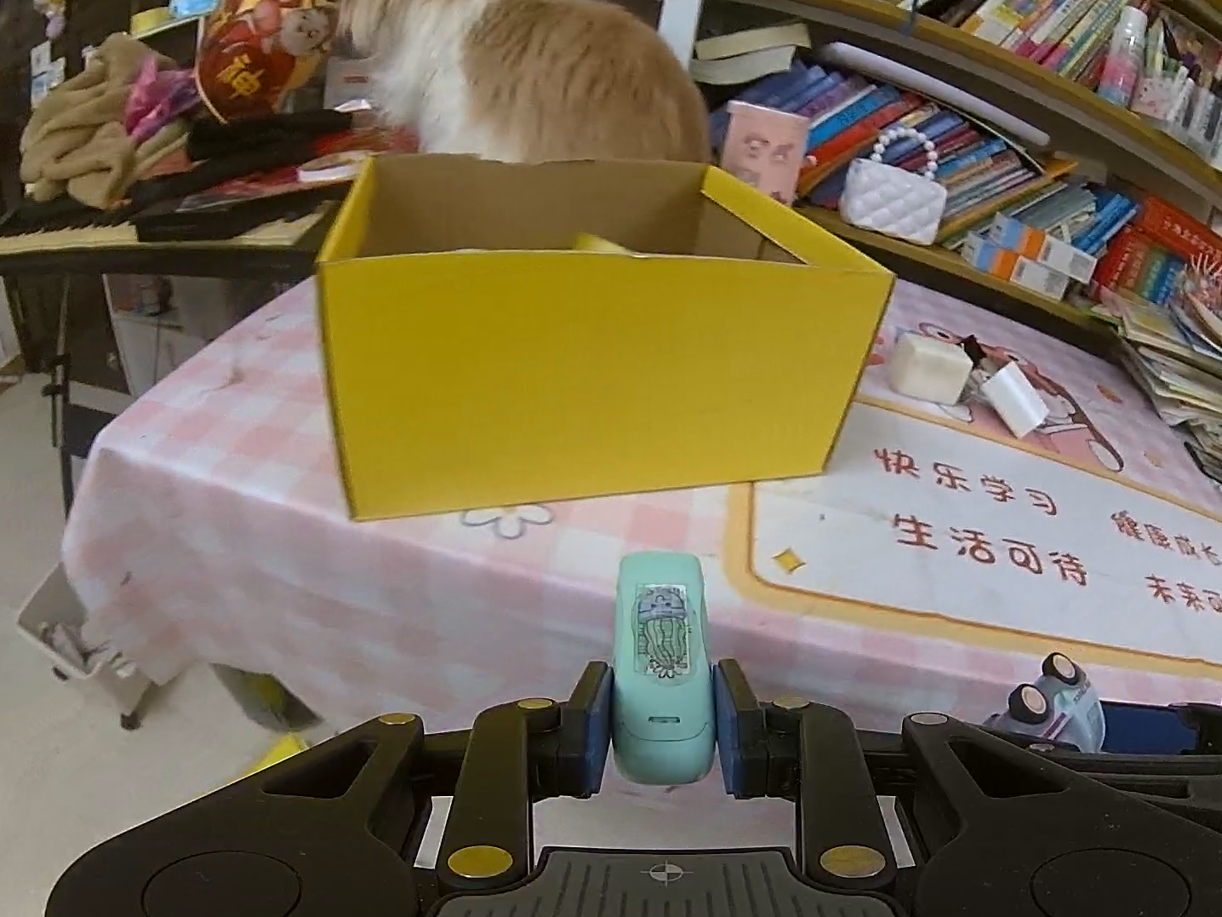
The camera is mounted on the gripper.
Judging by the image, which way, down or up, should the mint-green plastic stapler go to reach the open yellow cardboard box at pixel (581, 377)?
Up
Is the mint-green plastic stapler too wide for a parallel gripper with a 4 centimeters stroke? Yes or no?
No
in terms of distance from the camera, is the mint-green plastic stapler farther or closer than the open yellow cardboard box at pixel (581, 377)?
Closer
